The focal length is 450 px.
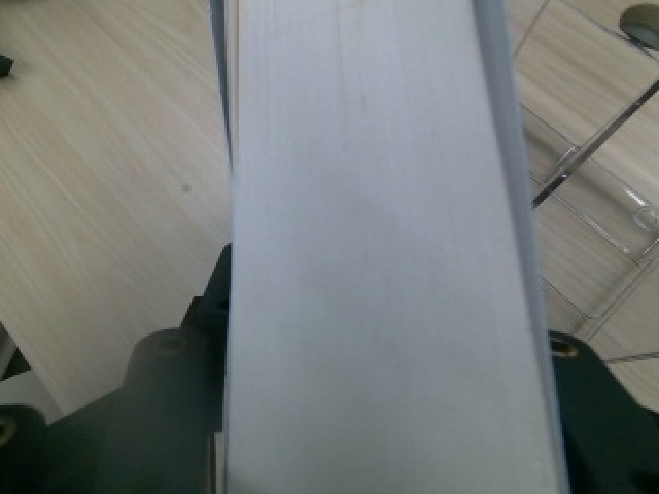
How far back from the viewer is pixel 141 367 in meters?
0.069

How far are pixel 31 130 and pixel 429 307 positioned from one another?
14.63 inches

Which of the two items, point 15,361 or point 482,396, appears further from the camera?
point 15,361

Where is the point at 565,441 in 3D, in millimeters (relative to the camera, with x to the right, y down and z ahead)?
(32, 27, 63)

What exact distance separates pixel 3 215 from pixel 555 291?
0.386 m

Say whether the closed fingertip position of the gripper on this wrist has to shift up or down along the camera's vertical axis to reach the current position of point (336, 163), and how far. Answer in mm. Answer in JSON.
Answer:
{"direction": "up", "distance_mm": 21}

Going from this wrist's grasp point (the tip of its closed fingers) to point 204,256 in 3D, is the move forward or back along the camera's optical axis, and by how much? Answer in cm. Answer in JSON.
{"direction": "forward", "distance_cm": 18.8}

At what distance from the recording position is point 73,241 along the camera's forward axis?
0.984 ft

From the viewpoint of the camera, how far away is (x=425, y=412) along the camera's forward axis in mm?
65

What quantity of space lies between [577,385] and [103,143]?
34.6 centimetres

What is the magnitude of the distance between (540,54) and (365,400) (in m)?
0.379

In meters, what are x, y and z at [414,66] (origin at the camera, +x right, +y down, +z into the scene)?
(0.015, -0.033, 0.083)

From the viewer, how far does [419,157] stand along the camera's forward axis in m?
0.078

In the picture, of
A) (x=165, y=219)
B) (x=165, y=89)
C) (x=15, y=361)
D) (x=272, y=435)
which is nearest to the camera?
(x=272, y=435)

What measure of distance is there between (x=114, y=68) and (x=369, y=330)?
0.371 metres

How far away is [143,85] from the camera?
346 mm

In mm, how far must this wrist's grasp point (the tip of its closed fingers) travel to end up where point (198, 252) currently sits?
209

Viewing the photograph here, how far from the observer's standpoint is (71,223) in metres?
0.304

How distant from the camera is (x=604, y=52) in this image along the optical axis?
36.4 cm

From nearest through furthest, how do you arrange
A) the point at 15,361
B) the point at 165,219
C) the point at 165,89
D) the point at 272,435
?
the point at 272,435 < the point at 165,219 < the point at 165,89 < the point at 15,361

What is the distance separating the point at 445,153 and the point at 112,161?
1.011 ft

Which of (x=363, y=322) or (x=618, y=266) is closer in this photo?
(x=363, y=322)

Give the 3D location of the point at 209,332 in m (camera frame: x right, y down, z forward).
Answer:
(-0.022, 0.016, 0.080)

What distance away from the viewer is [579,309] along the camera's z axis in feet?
0.980

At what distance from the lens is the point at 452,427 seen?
65 mm

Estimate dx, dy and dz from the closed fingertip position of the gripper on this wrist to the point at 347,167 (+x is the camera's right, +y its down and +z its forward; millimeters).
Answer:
(3, -20, -36)

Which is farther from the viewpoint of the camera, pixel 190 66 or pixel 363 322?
pixel 190 66
